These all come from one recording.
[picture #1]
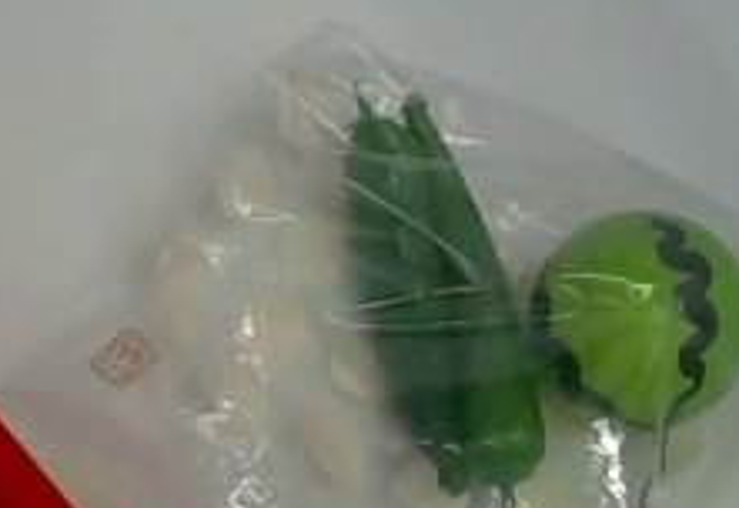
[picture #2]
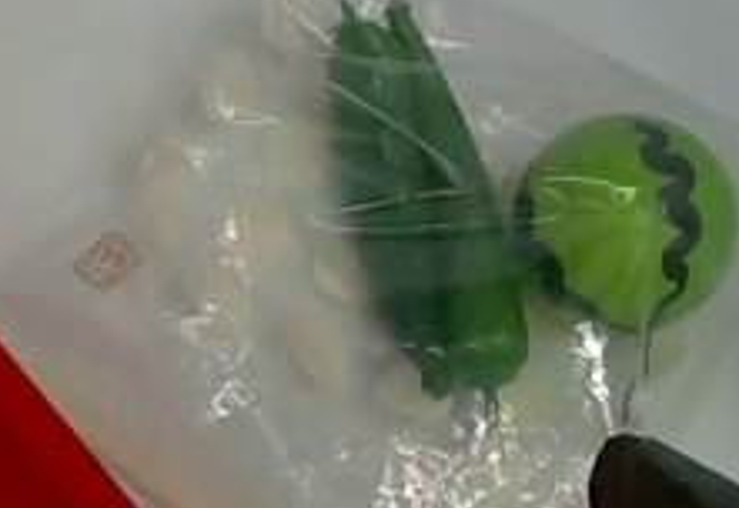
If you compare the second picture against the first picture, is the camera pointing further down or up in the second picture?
down

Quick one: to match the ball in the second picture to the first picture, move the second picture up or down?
down

